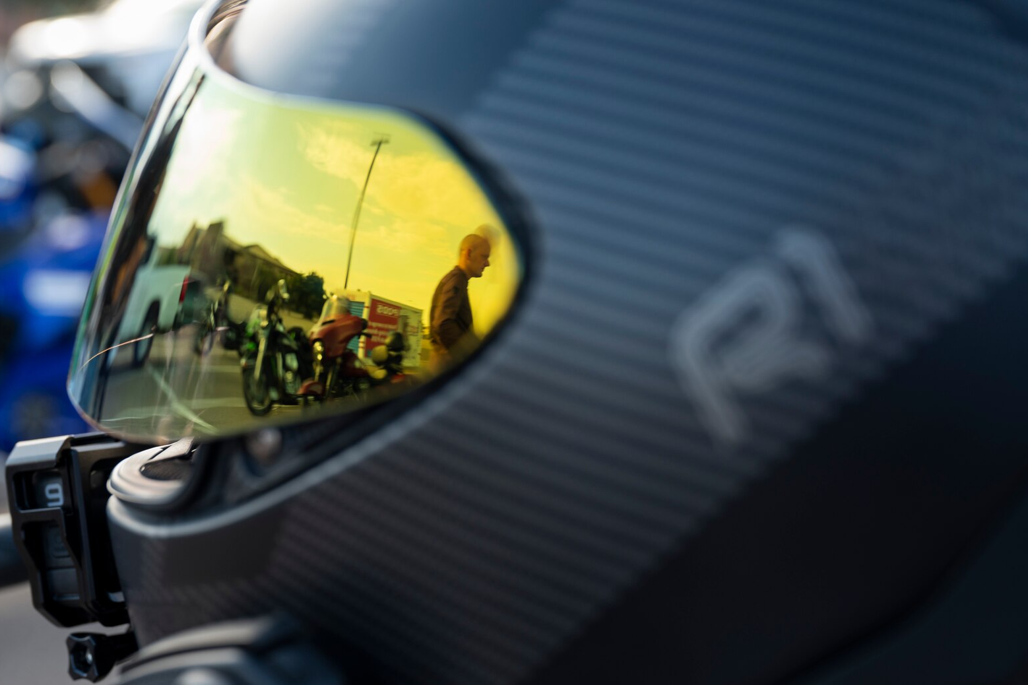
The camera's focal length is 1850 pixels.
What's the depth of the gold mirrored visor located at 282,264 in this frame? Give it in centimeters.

80.9 centimeters.

